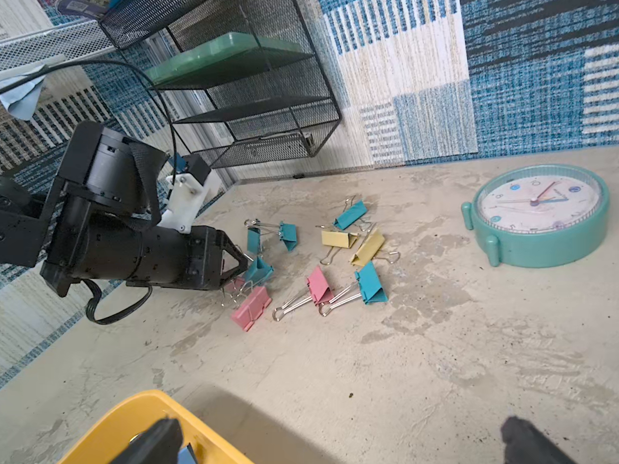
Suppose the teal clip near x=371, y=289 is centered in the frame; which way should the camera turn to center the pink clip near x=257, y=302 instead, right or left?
Left.
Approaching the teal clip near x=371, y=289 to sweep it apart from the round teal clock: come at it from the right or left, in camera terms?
Right.
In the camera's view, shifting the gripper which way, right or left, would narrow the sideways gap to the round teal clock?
Right.
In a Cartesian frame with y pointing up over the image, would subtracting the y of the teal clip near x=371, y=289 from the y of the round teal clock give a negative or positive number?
Positive.
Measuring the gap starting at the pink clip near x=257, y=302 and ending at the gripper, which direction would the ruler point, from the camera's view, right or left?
Right.
